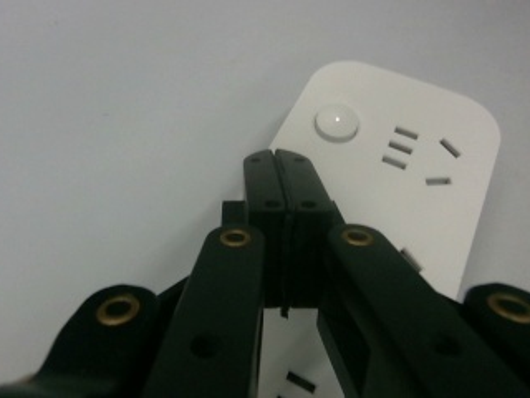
The width of the round white button is 1.5 centimetres.
The round white button appears at a camera distance of 12.3 centimetres.
